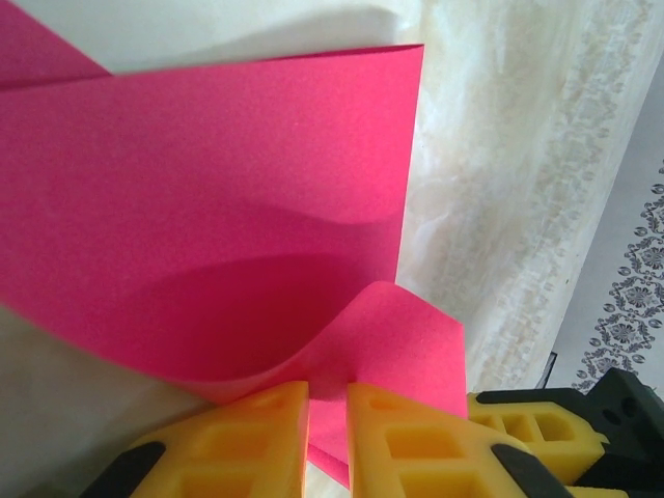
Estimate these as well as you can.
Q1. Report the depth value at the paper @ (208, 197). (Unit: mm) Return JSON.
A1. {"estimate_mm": 62}

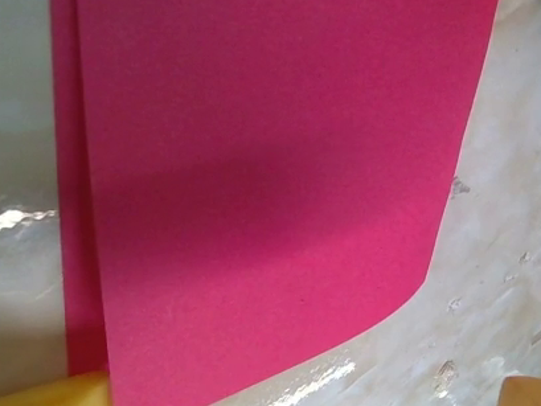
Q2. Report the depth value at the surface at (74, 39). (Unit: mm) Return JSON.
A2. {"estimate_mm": 68}

